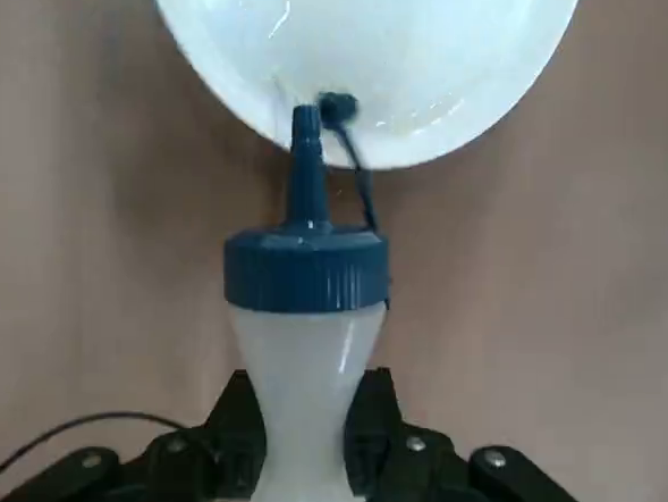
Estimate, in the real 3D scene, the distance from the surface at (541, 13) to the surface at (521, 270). The surface at (521, 270) lies at a distance from the surface at (541, 13) of about 5.8 inches.
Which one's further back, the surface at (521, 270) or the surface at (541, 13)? Between the surface at (521, 270) and the surface at (541, 13), the one lying at greater depth is the surface at (521, 270).
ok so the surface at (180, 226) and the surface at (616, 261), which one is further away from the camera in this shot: Looking at the surface at (180, 226) and the surface at (616, 261), the one further back is the surface at (616, 261).
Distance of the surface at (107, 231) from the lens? Seen from the camera, the surface at (107, 231) lies at a depth of 7.9 inches.
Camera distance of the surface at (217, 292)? The scene depth at the surface at (217, 292) is 9.0 inches.
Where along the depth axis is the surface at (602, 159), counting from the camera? From the lens, the surface at (602, 159) is about 10.2 inches away.
